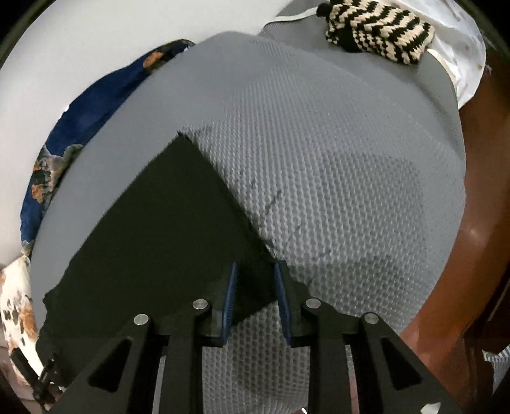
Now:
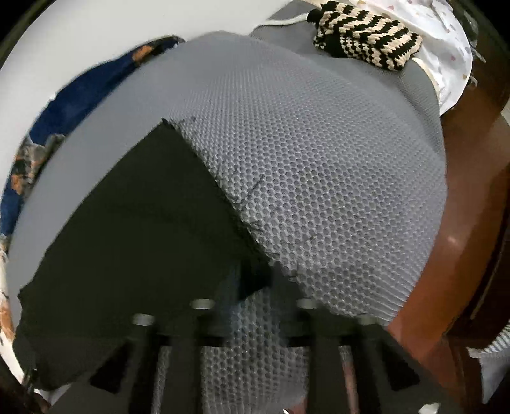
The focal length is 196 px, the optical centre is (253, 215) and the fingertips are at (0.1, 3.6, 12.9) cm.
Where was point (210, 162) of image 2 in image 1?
[228, 177]
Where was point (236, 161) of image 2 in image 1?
[253, 176]
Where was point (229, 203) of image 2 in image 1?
[246, 219]
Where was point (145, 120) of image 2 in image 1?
[161, 133]
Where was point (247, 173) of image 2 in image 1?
[264, 189]
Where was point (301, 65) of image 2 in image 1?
[313, 63]
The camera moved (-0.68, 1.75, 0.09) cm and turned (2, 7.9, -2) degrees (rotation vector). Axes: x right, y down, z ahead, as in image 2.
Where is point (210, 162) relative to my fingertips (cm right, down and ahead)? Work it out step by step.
Match in image 1: (228, 177)
Lens distortion: small
Without the rotation = (228, 177) rotated by (-2, -7.9, 2) degrees = (201, 182)
Disparity in y = 182 - 162 = 20 px
Pixels from centre = 182 - 215 = -33 px
Depth = (focal length * move down - pixels from centre * move ahead) / disparity = (196 * 1.75 - (-33) * 0.09) / 20 = (343 - (-2.97)) / 20 = 345.97 / 20 = 17.3 cm
Right of the camera ≈ -4.0 cm
Down from the camera ≈ -4.9 cm
Offset = (right, down, depth) - fingertips = (-4.0, -4.9, 17.3) - (0.1, 3.6, 12.9) = (-4.1, -8.5, 4.4) cm
If I closed now, would that point be between the fingertips? no
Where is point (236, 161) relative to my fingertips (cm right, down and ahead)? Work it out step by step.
Match in image 1: (253, 176)
Lens distortion: small
Without the rotation = (253, 176) rotated by (-2, -7.9, 2) degrees = (227, 182)
Disparity in y = 182 - 161 = 21 px
Pixels from centre = 182 - 215 = -33 px
Depth = (focal length * move down - pixels from centre * move ahead) / disparity = (196 * 1.75 - (-33) * 0.09) / 21 = (343 - (-2.97)) / 21 = 345.97 / 21 = 16.5 cm
Right of the camera ≈ -1.5 cm
Down from the camera ≈ -4.7 cm
Offset = (right, down, depth) - fingertips = (-1.5, -4.7, 16.5) - (0.1, 3.6, 12.9) = (-1.6, -8.3, 3.6) cm
If I closed now, would that point be between the fingertips? no
